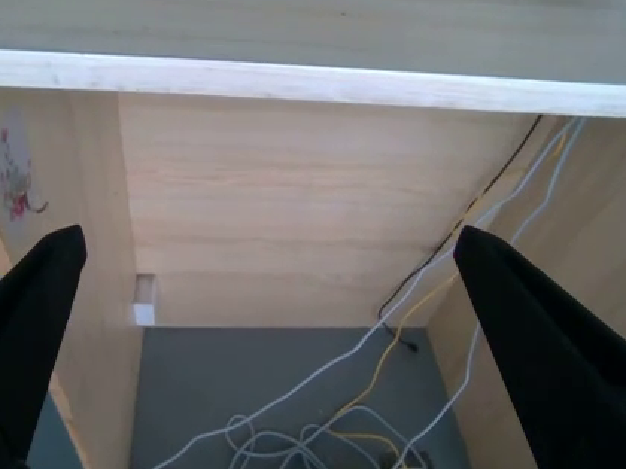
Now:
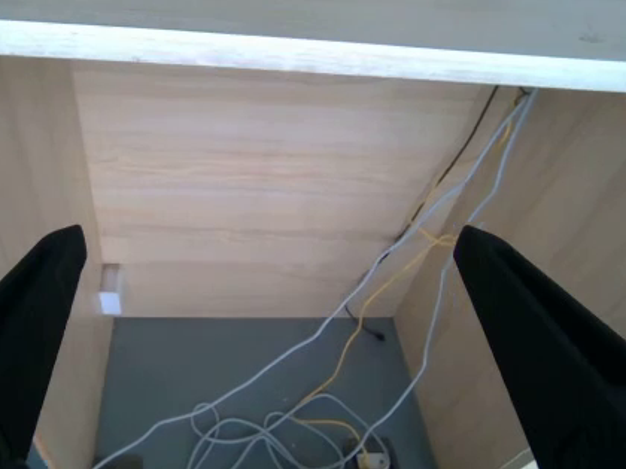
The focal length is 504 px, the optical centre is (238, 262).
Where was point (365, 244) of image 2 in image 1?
[404, 255]
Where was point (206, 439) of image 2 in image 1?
[242, 453]
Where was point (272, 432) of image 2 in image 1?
[308, 446]
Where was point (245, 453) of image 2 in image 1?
[282, 467]
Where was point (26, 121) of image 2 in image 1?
[83, 139]
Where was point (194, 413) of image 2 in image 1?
[231, 426]
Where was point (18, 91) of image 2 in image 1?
[77, 109]
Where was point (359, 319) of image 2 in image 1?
[398, 330]
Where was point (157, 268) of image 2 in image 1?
[191, 279]
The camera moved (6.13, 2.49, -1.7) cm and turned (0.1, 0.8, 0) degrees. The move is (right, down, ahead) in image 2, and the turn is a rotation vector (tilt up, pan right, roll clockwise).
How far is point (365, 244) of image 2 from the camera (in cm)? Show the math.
In image 1: (404, 255)
Lens distortion: small
Without the rotation = (404, 255) rotated by (-0.1, -0.8, 0) degrees = (396, 256)
Disparity in x = 396 - 365 = 31 px
Pixels from centre = 396 - 238 = 158 px
Depth = (focal length * move right - pixels from centre * move ahead) / disparity = (504 * 6.13 - 158 * (-1.7)) / 31 = (3089.52 - (-268.6)) / 31 = 3358.12 / 31 = 108.3 cm
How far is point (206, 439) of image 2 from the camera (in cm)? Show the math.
In image 1: (242, 453)
Lens distortion: small
Without the rotation = (242, 453) rotated by (-0.1, -0.8, 0) degrees = (235, 454)
Disparity in x = 235 - 206 = 29 px
Pixels from centre = 235 - 238 = -3 px
Depth = (focal length * move right - pixels from centre * move ahead) / disparity = (504 * 6.13 - (-3) * (-1.7)) / 29 = (3089.52 - 5.1) / 29 = 3084.42 / 29 = 106.4 cm
